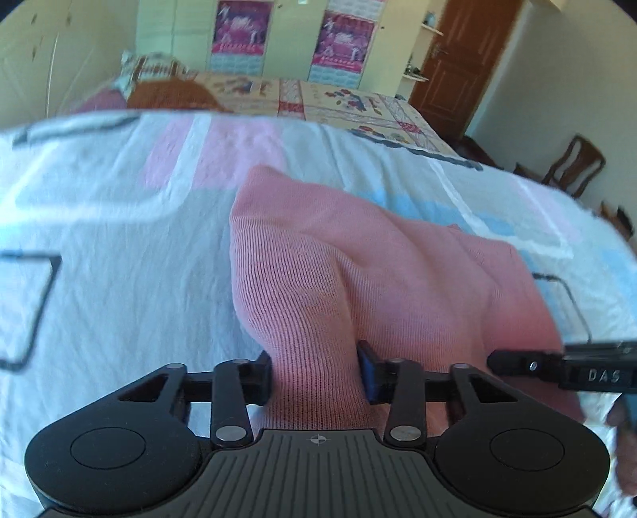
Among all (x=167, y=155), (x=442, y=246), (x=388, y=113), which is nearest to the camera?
(x=442, y=246)

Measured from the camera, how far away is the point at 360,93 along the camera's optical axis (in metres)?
1.53

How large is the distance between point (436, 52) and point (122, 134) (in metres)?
3.03

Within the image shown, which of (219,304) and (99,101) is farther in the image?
(99,101)

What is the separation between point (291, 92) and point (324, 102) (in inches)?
7.14

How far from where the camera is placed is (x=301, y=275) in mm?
157

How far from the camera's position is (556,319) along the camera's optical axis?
25.0 centimetres

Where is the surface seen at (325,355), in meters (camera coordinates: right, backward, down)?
(0.003, -0.128, 0.034)

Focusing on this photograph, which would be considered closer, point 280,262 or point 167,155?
point 280,262

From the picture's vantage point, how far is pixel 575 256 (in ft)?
1.14

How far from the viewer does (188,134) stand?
0.30 meters

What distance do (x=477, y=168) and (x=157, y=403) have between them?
20.29 inches

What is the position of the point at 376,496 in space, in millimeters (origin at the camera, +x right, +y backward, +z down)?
(11, -44, 41)

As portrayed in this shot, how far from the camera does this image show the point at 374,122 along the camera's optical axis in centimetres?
126.0

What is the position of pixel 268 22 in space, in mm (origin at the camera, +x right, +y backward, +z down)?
(-359, -1494, -1772)

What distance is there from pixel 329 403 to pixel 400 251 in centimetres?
11.9

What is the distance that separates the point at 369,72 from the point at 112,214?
236.7 centimetres

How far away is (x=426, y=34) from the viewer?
6.155 feet

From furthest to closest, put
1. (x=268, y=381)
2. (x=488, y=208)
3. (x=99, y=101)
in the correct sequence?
1. (x=99, y=101)
2. (x=488, y=208)
3. (x=268, y=381)

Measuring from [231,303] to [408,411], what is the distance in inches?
5.64

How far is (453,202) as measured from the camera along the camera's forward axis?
330mm

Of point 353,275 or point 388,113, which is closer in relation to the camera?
point 353,275

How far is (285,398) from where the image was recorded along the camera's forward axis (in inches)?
4.34
